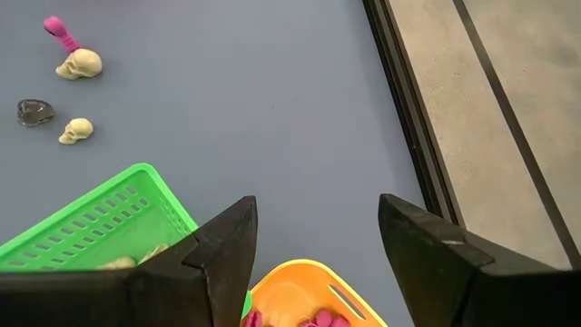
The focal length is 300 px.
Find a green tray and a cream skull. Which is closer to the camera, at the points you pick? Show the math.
Green tray: pixel (128, 217), depth: about 21.2 cm
Cream skull: pixel (82, 64), depth: about 24.0 cm
Compare the depths: 21.2 < 24.0
Closer: green tray
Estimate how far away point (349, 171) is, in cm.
27.1
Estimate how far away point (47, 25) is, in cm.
22.7
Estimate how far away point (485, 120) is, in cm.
137.1
